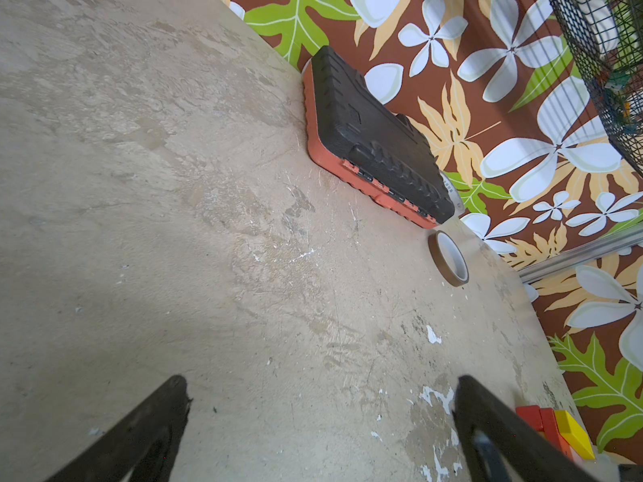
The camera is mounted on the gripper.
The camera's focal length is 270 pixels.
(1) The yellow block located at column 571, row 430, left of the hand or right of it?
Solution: The yellow block located at column 571, row 430 lies to the gripper's right.
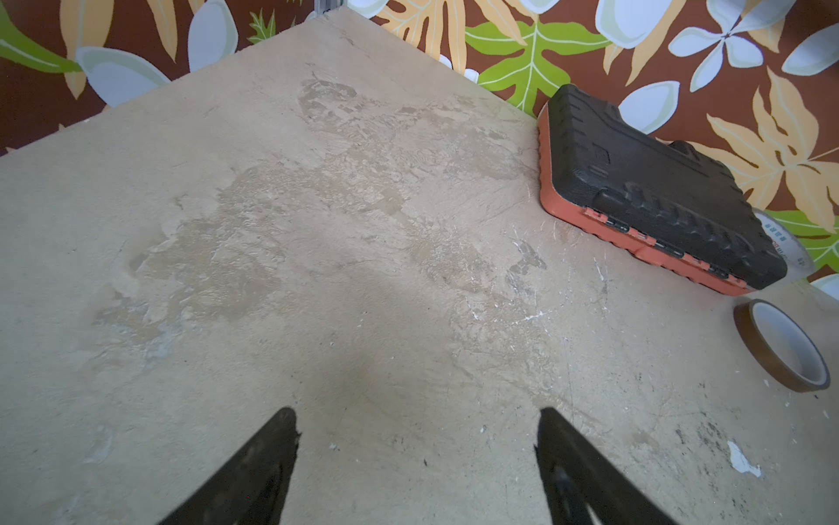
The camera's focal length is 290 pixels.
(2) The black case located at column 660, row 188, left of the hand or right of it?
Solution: The black case located at column 660, row 188 lies to the gripper's right.
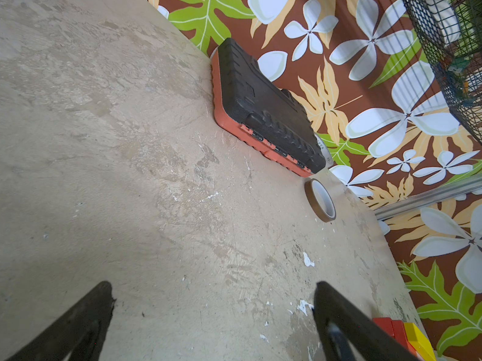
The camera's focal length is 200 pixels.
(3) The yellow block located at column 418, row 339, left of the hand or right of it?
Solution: The yellow block located at column 418, row 339 lies to the gripper's right.
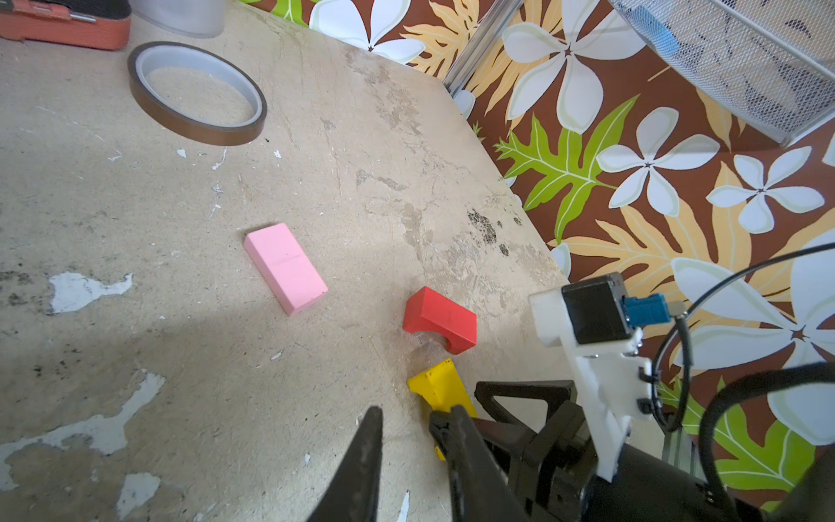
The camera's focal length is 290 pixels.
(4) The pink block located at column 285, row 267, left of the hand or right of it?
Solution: The pink block located at column 285, row 267 lies to the gripper's left.
